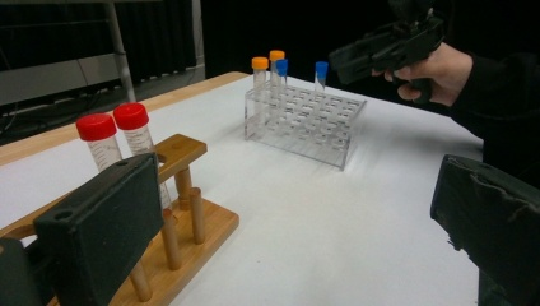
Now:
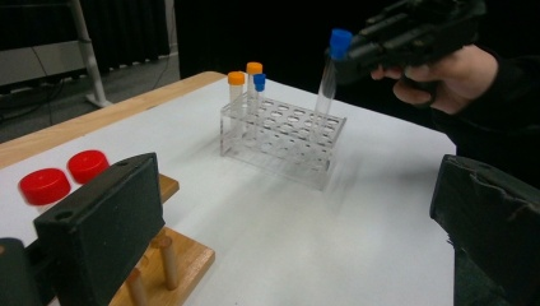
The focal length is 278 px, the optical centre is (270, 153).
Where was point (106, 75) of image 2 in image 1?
[138, 86]
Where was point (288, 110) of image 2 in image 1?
[309, 95]
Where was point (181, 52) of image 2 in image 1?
[207, 59]
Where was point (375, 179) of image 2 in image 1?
[396, 161]
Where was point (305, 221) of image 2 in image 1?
[325, 195]
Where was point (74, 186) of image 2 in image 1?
[112, 162]
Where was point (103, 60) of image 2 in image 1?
[136, 71]
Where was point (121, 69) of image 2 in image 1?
[151, 80]
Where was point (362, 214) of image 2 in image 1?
[383, 192]
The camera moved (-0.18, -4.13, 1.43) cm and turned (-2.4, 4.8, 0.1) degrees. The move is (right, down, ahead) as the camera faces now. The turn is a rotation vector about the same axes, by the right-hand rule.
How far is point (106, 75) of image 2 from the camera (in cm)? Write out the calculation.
In image 1: (138, 86)
Lens distortion: small
With the camera's turn undone = (138, 86) rotated by (2.4, -4.8, -0.1) degrees = (106, 70)
Parallax in y = 70 - 75 = -5 px, too small to triangulate
Depth by eye ≈ 212.4 cm
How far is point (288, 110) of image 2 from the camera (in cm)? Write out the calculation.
In image 1: (309, 95)
Lens distortion: small
With the camera's turn undone = (309, 95) rotated by (2.4, -4.8, -0.1) degrees = (286, 83)
Parallax in y = 83 - 110 = -27 px
Pixels from centre = 83 - 153 = -70 px
Depth = (focal length × move down - pixels from centre × move ahead) / parallax = (278 × (-4.13) - (-70) × 1.43) / (-27) = (-1148.14 - (-100.1)) / (-27) = -1048.04 / (-27) = 38.8 cm
